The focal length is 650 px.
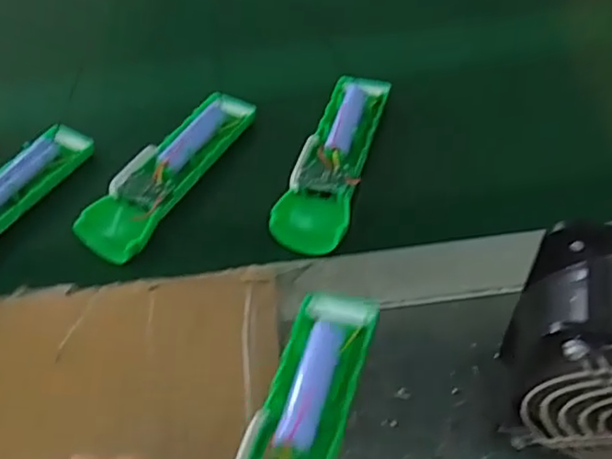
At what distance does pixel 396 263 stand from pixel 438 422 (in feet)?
0.332

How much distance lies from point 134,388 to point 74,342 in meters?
0.051

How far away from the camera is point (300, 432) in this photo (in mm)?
307

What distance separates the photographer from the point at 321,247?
0.428 meters

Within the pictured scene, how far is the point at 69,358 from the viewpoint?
0.399m

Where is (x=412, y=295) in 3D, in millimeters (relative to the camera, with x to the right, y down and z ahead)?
(66, 41, 406)

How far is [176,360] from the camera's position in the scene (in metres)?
0.395

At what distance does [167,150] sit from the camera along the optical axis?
1.510 feet

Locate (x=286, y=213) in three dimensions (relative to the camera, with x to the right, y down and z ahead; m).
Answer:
(-0.013, -0.011, 0.434)

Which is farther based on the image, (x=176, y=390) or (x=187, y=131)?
(x=187, y=131)

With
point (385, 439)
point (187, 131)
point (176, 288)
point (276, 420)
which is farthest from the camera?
point (187, 131)

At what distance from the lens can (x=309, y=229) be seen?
431 mm

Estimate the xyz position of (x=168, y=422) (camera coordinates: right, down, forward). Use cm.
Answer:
(-7.9, 11.2, 37.7)

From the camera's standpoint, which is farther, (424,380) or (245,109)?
(245,109)

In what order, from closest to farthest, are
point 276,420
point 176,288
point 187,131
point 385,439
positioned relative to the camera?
point 276,420 → point 385,439 → point 176,288 → point 187,131

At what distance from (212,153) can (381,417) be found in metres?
0.219

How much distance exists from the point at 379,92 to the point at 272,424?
0.268 metres

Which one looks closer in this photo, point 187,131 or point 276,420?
point 276,420

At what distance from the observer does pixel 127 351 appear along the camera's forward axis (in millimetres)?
399

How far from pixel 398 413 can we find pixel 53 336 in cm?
21.6

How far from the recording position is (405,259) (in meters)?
0.416

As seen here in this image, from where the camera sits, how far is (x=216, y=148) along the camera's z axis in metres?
0.473

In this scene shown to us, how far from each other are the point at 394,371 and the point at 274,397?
3.63 inches
